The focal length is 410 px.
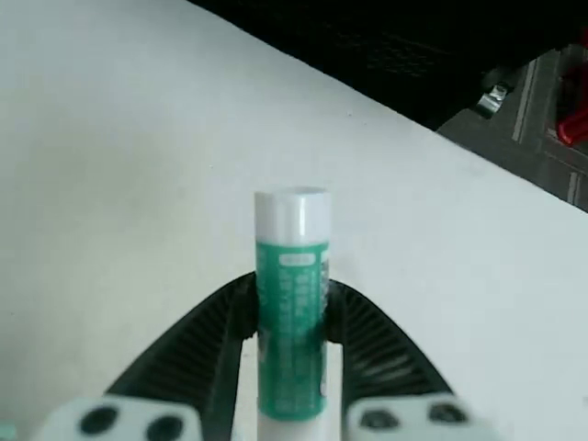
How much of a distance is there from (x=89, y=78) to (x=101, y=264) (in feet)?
0.427

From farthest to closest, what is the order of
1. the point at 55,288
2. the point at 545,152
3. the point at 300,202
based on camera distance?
the point at 545,152 > the point at 55,288 > the point at 300,202

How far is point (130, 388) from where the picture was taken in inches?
3.28

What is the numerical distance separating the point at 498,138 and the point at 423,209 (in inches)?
46.97

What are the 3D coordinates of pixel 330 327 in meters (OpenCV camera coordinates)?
(0.009, 0.033, 0.128)

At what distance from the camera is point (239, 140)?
1.012ft

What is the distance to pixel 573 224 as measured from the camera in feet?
1.226

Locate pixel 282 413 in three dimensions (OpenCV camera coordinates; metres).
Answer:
(-0.006, 0.059, 0.126)

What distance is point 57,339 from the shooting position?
0.250 m

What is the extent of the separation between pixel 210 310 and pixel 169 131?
8.47 inches

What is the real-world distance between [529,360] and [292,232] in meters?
0.299

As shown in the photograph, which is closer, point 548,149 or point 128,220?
point 128,220

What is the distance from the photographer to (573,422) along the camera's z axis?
12.89 inches

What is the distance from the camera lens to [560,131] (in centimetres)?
145.2

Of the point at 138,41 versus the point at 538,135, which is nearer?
the point at 138,41

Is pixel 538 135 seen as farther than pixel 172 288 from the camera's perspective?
Yes

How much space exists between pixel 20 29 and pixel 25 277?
6.72 inches

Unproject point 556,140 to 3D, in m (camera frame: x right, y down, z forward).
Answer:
(0.876, -0.279, 1.437)

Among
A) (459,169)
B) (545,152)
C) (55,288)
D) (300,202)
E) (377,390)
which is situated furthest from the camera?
(545,152)

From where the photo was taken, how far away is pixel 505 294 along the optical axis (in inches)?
13.32

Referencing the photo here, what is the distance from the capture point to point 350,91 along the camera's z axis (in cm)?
34.3

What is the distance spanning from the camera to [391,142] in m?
0.343

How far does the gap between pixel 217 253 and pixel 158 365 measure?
0.648 feet
